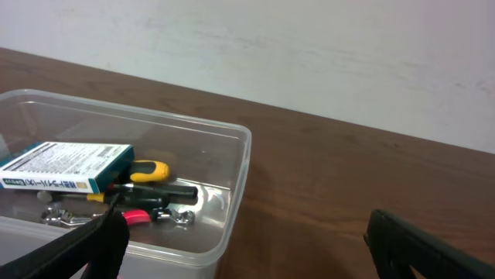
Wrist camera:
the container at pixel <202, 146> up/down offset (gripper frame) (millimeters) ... down 74
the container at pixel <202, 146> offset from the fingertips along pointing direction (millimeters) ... 223
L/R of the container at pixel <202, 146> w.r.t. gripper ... left
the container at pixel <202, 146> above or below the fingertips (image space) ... above
